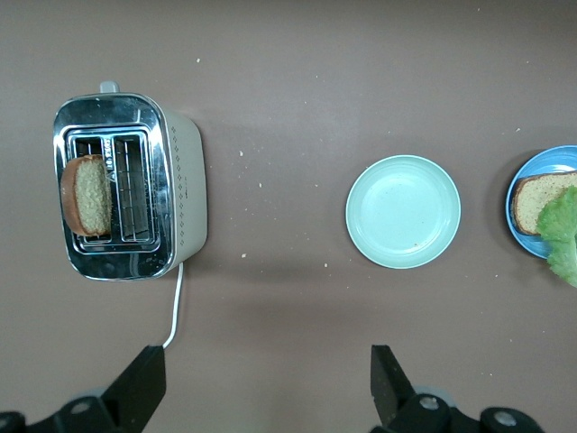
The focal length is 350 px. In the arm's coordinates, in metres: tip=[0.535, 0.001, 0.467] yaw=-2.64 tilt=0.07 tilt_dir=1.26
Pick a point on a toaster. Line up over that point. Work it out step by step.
Toaster: pixel (185, 189)
Spot straight below the gripper: (299, 218)
Error right in the picture ~ -0.161 m
Error up in the picture ~ 0.061 m
Picture right, in the arm's axes = (cos(yaw), sin(yaw)) = (cos(-2.64), sin(-2.64)) = (-0.877, -0.481)
Picture up, in the arm's axes = (-sin(yaw), cos(yaw)) = (0.481, -0.877)
Move = error right * picture right + error up * picture up = -0.161 * (-0.877, -0.481) + 0.061 * (0.481, -0.877) = (0.171, 0.024) m
New position = tip + move = (0.535, 0.001) + (0.171, 0.024) = (0.706, 0.025) m
Length of the move = sqrt(0.171**2 + 0.024**2) = 0.173 m
Lined up to begin with (within 0.02 m)? 0.173 >= 0.02, so no
